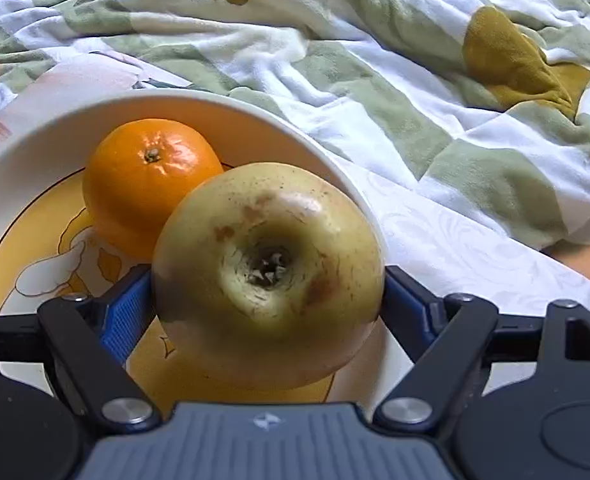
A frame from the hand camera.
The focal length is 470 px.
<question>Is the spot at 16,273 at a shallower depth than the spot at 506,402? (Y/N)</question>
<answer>N.</answer>
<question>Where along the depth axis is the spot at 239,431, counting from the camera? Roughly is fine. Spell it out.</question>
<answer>Six centimetres.</answer>
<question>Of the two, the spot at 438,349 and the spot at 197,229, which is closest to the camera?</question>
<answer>The spot at 438,349.</answer>
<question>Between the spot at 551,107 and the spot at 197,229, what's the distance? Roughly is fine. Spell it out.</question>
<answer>Forty-six centimetres.</answer>
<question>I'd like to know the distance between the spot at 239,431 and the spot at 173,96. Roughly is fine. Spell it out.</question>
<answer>Seventeen centimetres.</answer>
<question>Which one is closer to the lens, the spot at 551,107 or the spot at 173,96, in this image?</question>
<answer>The spot at 173,96.</answer>
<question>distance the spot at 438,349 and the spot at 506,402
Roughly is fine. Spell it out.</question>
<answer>Two centimetres.</answer>
